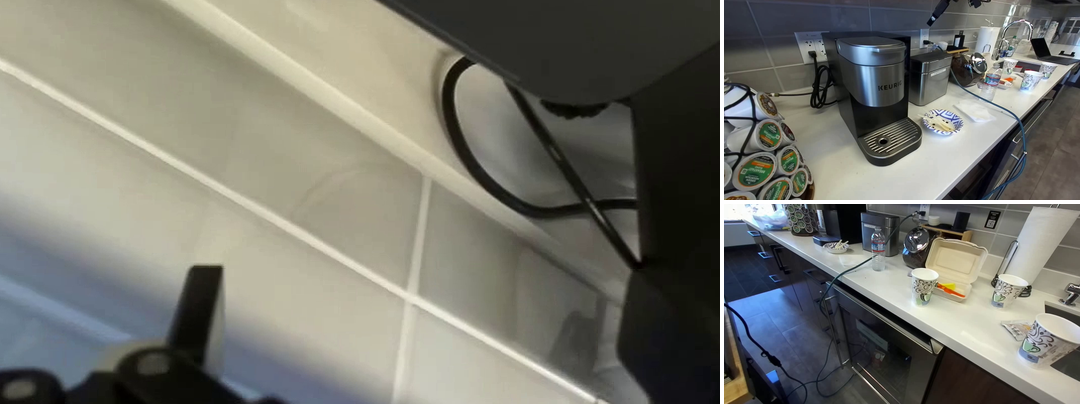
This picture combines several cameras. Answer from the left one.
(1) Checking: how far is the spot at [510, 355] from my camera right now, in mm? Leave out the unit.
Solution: 518
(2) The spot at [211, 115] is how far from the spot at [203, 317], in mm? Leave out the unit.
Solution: 301
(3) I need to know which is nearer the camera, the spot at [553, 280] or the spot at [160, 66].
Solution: spot at [160, 66]
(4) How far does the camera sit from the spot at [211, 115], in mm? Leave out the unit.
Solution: 417
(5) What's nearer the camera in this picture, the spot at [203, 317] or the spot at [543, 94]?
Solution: spot at [203, 317]
